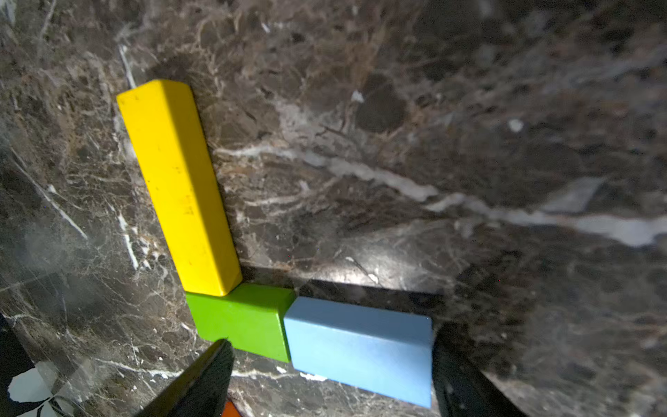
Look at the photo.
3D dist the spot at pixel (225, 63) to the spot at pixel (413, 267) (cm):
10
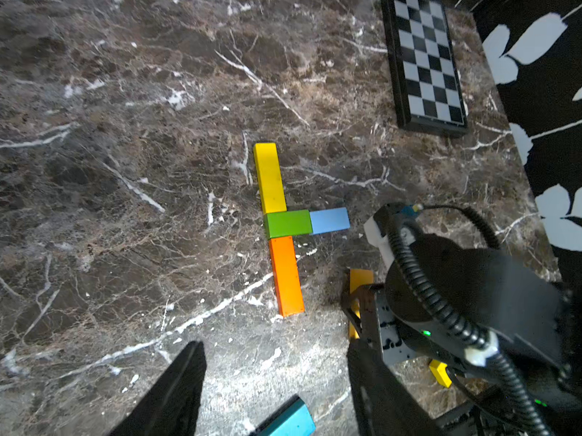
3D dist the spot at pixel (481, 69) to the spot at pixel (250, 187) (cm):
62
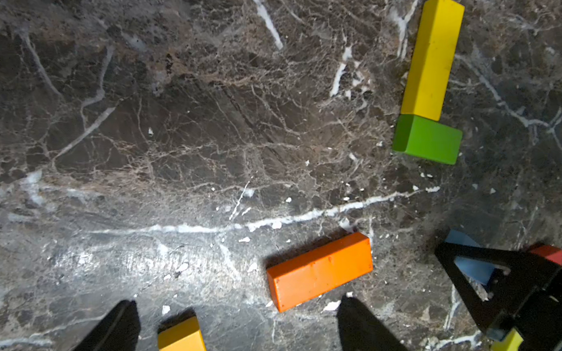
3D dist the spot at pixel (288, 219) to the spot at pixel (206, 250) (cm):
7
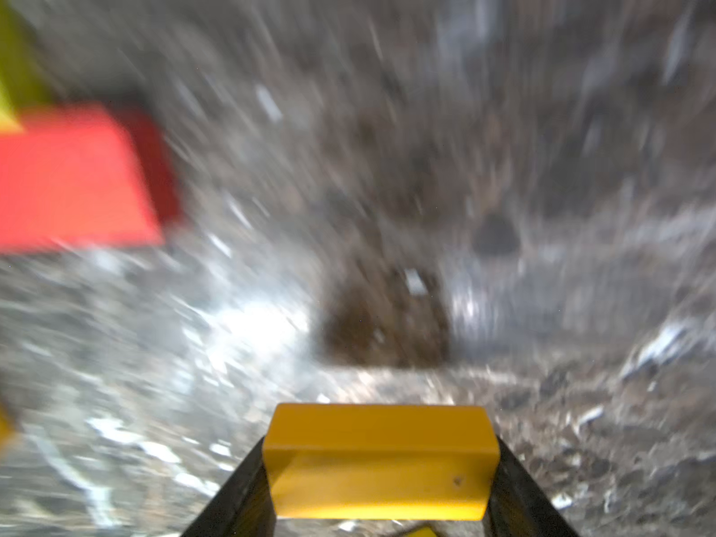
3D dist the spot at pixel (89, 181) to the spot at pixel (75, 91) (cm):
3
